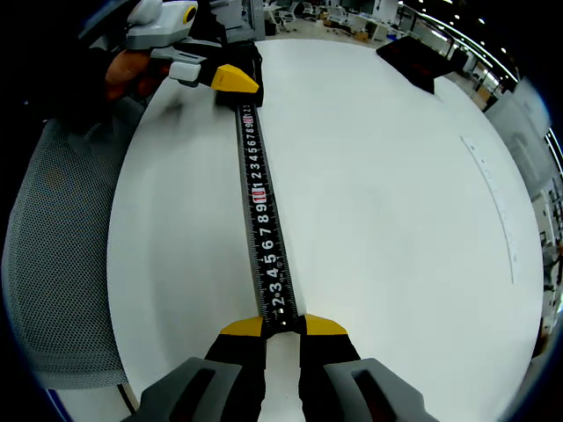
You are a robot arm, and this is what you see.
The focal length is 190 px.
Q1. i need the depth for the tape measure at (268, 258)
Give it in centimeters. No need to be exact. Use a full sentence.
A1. Measured from the camera, the tape measure at (268, 258) is 12 cm away.

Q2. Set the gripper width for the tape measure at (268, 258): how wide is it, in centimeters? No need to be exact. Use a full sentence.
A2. The span of the tape measure at (268, 258) from edge to edge is 2 cm.

